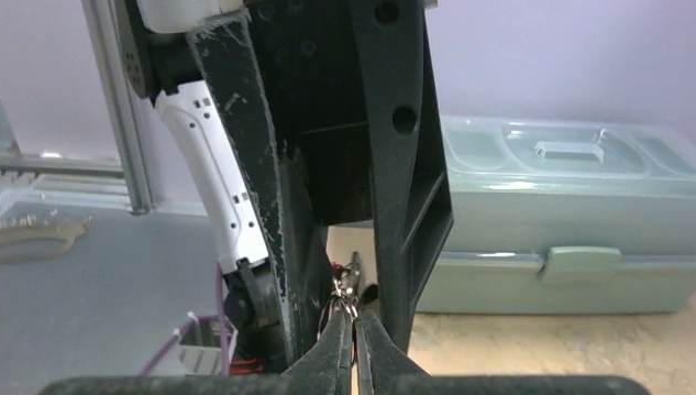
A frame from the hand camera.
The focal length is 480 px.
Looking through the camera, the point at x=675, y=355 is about 60.4 cm away.
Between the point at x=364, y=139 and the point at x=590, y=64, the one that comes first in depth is the point at x=364, y=139.
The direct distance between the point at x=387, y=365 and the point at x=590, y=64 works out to 70.5 cm.
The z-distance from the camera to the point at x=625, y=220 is 55.8 cm.
